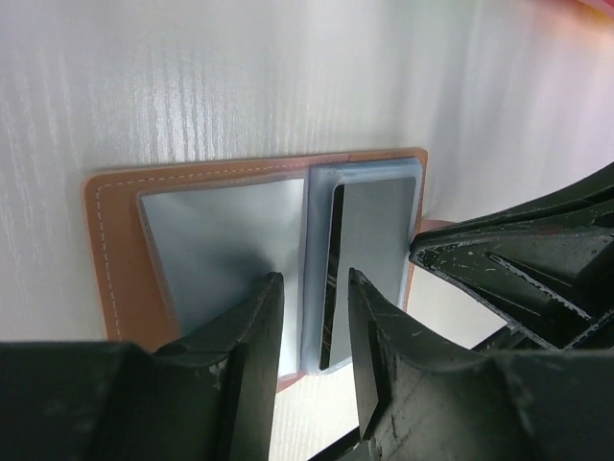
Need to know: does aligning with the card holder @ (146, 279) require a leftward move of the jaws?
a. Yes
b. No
a.
